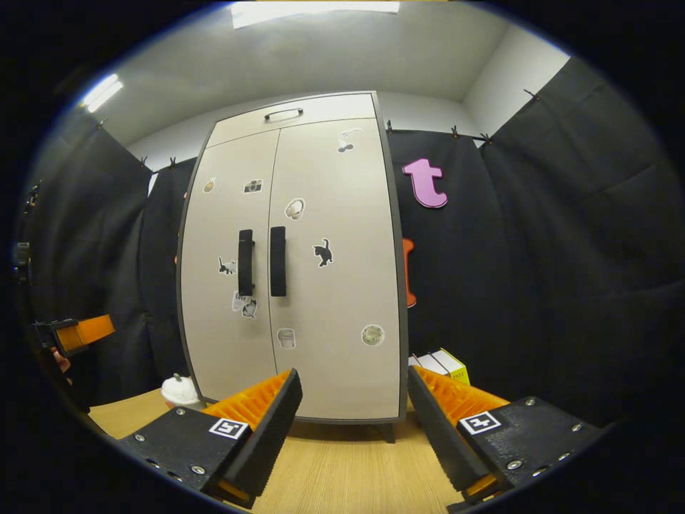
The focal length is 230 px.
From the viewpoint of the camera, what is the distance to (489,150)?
882mm

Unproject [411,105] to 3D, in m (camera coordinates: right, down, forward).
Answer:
(0.552, -1.428, 1.426)

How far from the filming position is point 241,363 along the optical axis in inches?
16.68

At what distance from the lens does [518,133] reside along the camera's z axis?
0.647m

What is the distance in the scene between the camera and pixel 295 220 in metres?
0.456

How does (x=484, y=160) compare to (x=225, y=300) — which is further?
(x=484, y=160)

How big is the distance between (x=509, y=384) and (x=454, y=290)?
58.7 cm

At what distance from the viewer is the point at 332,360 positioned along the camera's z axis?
0.411 meters

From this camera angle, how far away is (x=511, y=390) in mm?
623

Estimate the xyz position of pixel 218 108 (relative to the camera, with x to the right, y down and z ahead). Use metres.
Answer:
(-1.194, -1.616, 1.480)

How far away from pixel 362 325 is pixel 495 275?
28.23 inches

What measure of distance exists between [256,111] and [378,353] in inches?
32.63

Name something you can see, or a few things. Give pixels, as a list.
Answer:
- light wood tabletop [348,471]

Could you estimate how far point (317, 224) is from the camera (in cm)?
45.0

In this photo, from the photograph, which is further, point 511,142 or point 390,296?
point 511,142

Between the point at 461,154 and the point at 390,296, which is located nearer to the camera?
the point at 390,296

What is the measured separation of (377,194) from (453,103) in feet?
6.331

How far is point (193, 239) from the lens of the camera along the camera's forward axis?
47.8 cm
